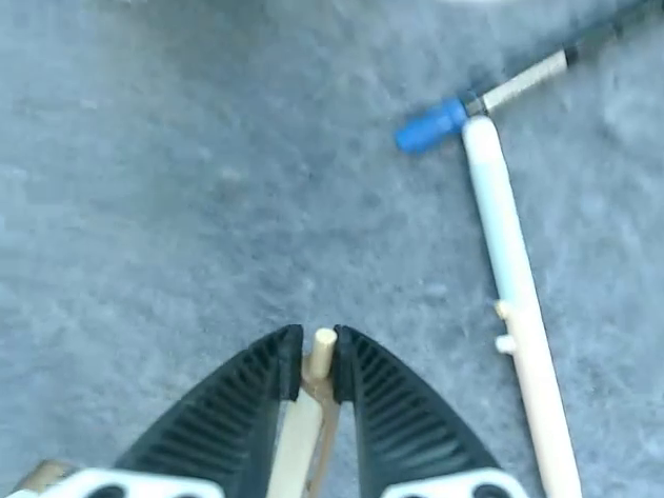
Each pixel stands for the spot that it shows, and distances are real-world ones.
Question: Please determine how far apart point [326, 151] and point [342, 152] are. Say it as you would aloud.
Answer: six millimetres

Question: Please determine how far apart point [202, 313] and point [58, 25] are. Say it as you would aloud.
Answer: one hundred forty-three millimetres

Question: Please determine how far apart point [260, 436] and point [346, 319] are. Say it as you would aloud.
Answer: ninety-one millimetres

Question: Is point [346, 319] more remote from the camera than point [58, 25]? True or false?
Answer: false

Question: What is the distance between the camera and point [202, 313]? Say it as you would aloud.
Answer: two hundred one millimetres

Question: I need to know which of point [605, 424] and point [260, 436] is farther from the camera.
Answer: point [605, 424]

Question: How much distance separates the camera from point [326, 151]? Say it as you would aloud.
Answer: one hundred eighty-two millimetres

